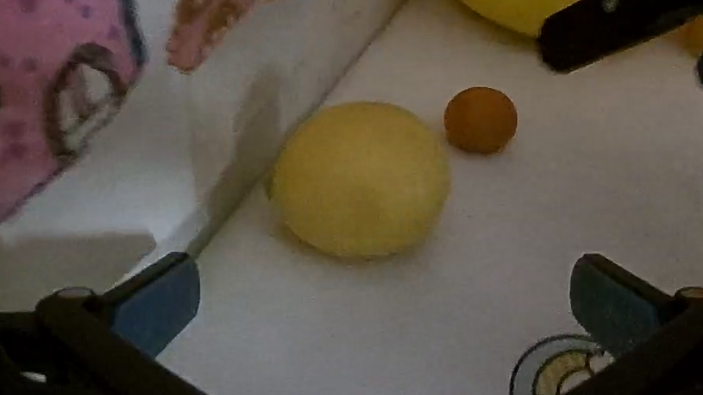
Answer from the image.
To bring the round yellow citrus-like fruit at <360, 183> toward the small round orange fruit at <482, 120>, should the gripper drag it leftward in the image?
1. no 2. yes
1
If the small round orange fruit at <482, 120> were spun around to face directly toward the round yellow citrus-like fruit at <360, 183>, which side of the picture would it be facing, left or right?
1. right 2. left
2
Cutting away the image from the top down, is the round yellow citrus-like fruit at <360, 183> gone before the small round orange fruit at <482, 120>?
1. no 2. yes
1
